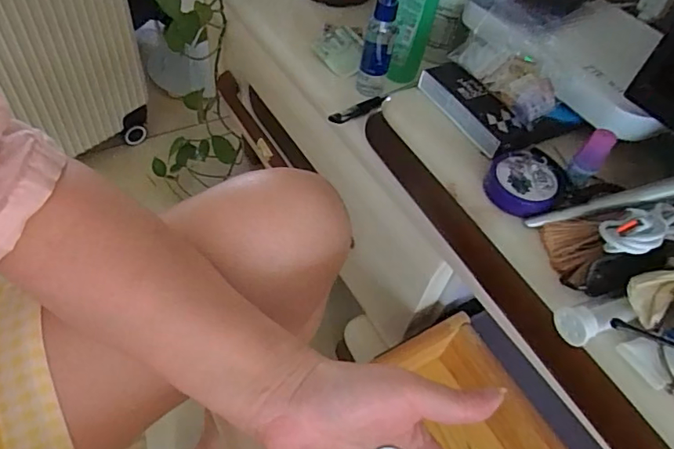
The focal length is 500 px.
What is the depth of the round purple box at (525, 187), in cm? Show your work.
Edges: (483, 183), (568, 183)
Real size ~ 6.6 cm
Apparent size = 568 - 483 = 85 px
Depth = focal length * real size / apparent size = 500 * 6.6 / 85 = 38.8 cm
